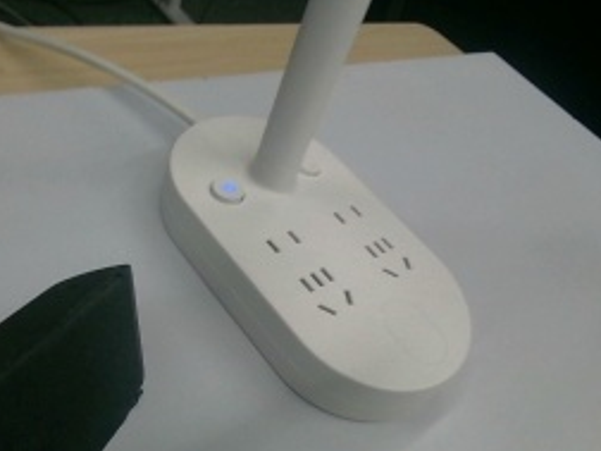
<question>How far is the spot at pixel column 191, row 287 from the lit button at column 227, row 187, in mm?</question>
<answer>Roughly 49 millimetres</answer>
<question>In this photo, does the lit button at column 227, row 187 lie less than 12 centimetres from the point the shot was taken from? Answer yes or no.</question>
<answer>No</answer>
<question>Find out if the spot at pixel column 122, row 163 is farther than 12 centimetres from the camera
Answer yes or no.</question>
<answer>Yes</answer>
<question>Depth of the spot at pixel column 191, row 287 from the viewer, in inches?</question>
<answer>Roughly 9.5 inches</answer>
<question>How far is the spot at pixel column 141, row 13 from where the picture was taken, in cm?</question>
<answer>Roughly 172.0 centimetres</answer>
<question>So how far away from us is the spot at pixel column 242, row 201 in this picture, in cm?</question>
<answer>Roughly 24.5 centimetres</answer>
